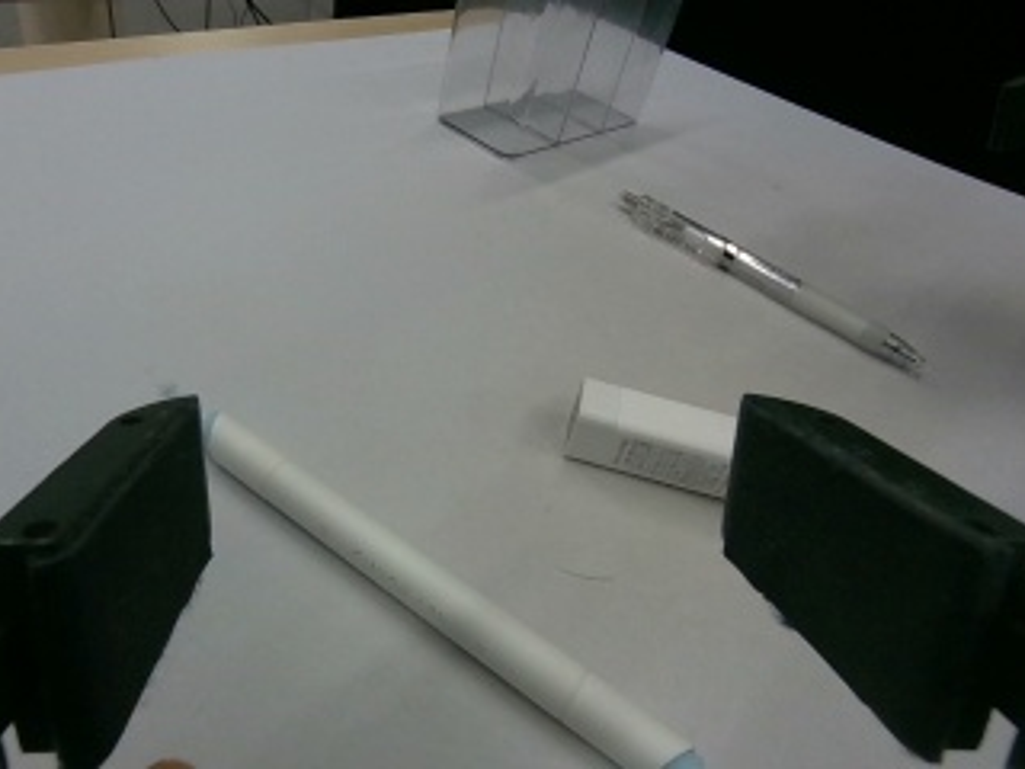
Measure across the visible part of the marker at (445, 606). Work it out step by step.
Actual span ~ 1.3 cm
Edges: (431, 626), (463, 582)
Span in pixels = sqrt((463 - 431)**2 + (626 - 582)**2) = 54 px
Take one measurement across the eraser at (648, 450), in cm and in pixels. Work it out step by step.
Actual span ~ 2.5 cm
Edges: (641, 479), (662, 399)
Span in pixels = sqrt((662 - 641)**2 + (479 - 399)**2) = 83 px
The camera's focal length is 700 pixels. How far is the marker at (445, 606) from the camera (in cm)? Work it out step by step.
Distance from the camera = focal length * actual span / span in pixels = 700 * 1.3 / 54 = 16.9 cm
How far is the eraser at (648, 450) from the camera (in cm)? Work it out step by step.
Distance from the camera = focal length * actual span / span in pixels = 700 * 2.5 / 83 = 21.1 cm
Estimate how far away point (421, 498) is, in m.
0.20
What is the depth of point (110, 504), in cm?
7.2
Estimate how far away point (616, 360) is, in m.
0.26
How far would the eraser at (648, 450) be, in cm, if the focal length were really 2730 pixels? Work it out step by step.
Distance from the camera = focal length * actual span / span in pixels = 2730 * 2.5 / 83 = 82.2 cm
